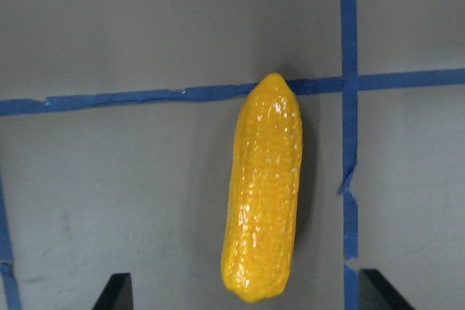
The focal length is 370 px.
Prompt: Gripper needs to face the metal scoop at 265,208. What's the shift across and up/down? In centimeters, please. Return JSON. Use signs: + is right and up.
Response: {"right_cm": null, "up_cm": null}

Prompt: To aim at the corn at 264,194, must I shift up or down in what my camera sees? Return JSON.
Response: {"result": "up"}

